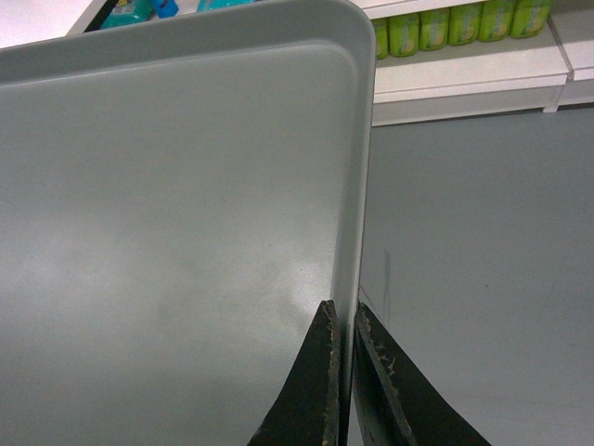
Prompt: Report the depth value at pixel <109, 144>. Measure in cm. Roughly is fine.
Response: roughly 16 cm

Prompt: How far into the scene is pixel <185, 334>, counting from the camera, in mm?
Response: roughly 113 mm

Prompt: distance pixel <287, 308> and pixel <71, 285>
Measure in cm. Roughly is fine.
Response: roughly 8 cm

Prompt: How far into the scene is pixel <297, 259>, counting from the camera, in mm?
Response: roughly 115 mm

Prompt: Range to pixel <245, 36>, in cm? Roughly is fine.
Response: roughly 16 cm

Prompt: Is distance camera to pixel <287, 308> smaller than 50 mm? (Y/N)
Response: N

